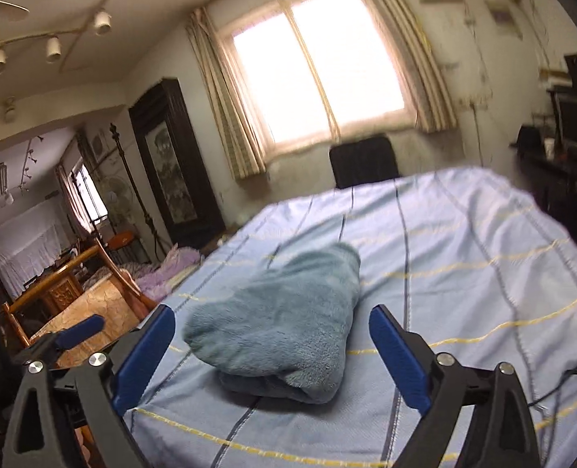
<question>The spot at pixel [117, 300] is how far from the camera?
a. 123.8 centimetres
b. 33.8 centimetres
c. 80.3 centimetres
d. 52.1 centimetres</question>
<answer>c</answer>
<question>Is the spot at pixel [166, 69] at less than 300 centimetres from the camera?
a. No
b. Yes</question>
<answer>b</answer>
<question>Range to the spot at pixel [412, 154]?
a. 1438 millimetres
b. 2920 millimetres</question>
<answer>a</answer>
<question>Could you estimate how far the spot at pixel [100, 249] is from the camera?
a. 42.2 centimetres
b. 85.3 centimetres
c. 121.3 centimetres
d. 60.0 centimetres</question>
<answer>b</answer>
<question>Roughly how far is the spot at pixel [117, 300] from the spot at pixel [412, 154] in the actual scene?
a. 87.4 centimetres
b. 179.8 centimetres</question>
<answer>b</answer>
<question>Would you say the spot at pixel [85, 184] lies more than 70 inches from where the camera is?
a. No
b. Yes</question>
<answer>b</answer>
